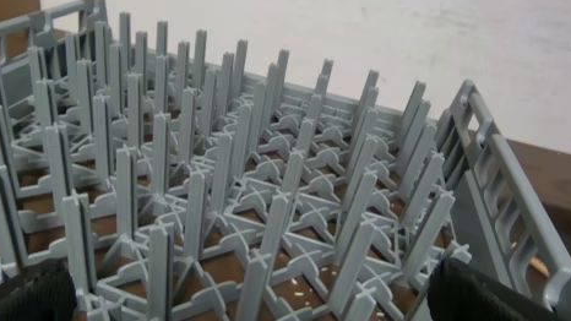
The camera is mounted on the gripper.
The plain matte white wall located at (404,18) lies at roughly 56.2 centimetres from the camera.
The spot at pixel (75,248) appears at a camera distance of 23.0 centimetres.
Looking through the camera, the spot at pixel (136,279) is about 27.9 centimetres away.
The z-distance from the camera to the spot at pixel (428,267) is 32.7 centimetres.
The estimated depth of the spot at pixel (5,153) from the camera is 29.4 centimetres.
